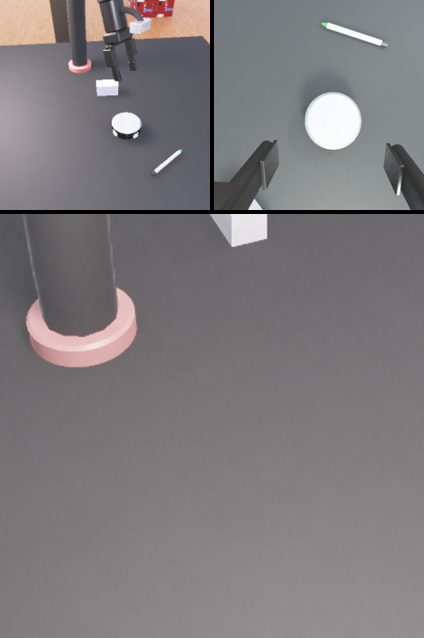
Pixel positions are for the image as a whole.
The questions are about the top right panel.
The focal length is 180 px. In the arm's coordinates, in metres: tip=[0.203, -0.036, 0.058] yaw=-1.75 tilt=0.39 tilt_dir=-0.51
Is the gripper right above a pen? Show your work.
Pen: pixel (355, 34)
Where the gripper would land: (318, 136)
Error right in the picture ≈ 0.061 m
Error up in the picture ≈ 0.170 m
Picture right, in the arm's axes = (cos(yaw), sin(yaw)) = (cos(-1.75), sin(-1.75)) = (-0.178, -0.984)
Picture up, in the arm's axes = (-sin(yaw), cos(yaw)) = (0.984, -0.178)
Move = error right × picture right + error up × picture up = 0.061 × (-0.178, -0.984) + 0.170 × (0.984, -0.178) = (0.156, -0.090) m
Target = tip + move = (0.203, -0.036) + (0.156, -0.090) = (0.359, -0.126) m
Length of the move = √(0.156² + (-0.090)²) = 0.180 m
Lined up (within 0.02 m)? 0.180 ≥ 0.02, so no
